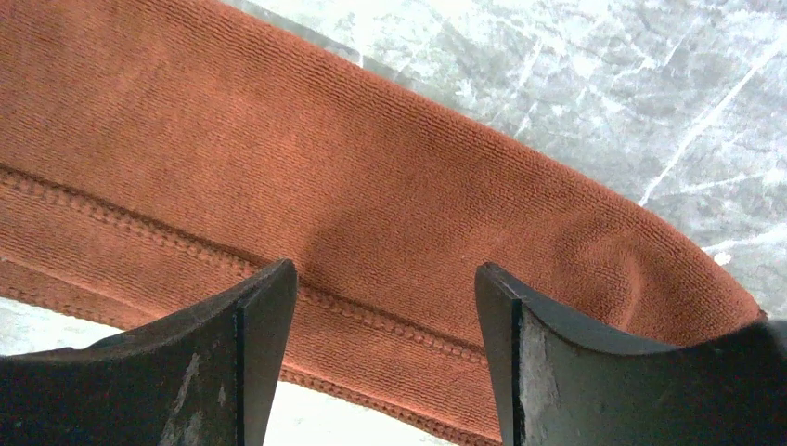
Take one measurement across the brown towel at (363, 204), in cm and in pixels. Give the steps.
Actual span ≈ 13.2 cm
Edges: (305, 385), (402, 88)
Apparent span = √((402 − 305)² + (385 − 88)²) = 312 px
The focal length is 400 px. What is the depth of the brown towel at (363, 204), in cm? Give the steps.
Distance from the camera = focal length × actual span / apparent span = 400 × 13.2 / 312 = 16.9 cm
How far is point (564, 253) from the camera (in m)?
0.167
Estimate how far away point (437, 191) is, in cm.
16.0
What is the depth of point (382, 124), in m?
0.151
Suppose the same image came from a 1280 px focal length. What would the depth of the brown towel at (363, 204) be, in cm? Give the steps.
Distance from the camera = focal length × actual span / apparent span = 1280 × 13.2 / 312 = 54.2 cm
